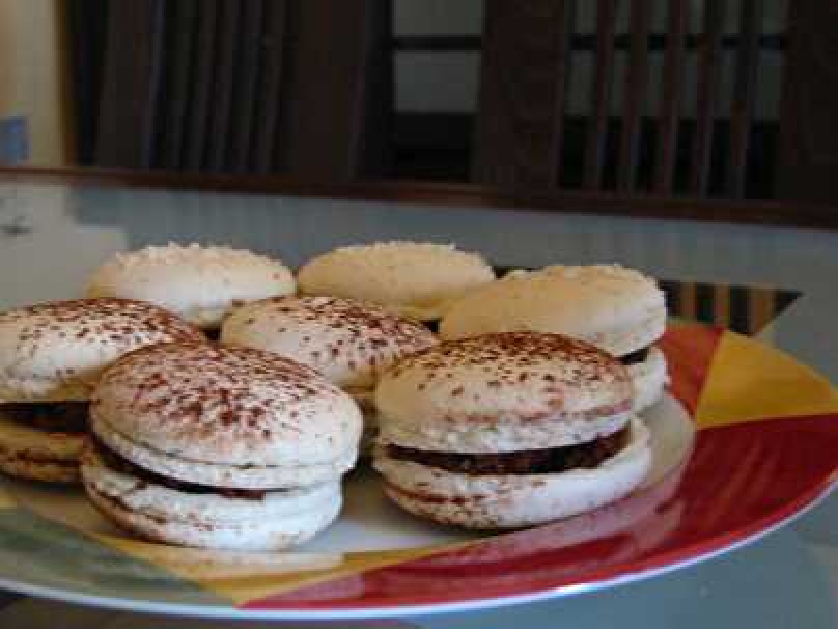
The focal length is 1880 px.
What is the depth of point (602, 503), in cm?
34.8
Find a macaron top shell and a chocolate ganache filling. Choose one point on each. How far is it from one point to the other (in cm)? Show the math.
Macaron top shell: pixel (227, 407), depth ≈ 33.8 cm
Chocolate ganache filling: pixel (519, 457), depth ≈ 35.1 cm
Offset in the image plane ≈ 5.5 cm
Depth offset = 35.1 - 33.8 = 1.3 cm
Distance = √(offset in the image plane² + depth offset²) = √(5.5² + 1.3²) = 5.7 cm
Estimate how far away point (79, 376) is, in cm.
37.3
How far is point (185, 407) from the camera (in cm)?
33.6
